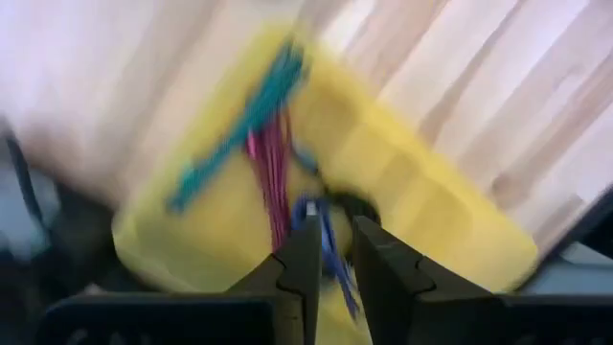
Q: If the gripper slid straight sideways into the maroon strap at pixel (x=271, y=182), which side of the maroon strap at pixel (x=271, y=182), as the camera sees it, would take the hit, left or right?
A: right
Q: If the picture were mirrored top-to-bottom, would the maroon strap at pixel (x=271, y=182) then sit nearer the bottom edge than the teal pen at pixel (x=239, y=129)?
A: no
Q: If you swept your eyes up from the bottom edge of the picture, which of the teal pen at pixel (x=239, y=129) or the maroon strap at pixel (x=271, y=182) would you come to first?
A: the maroon strap
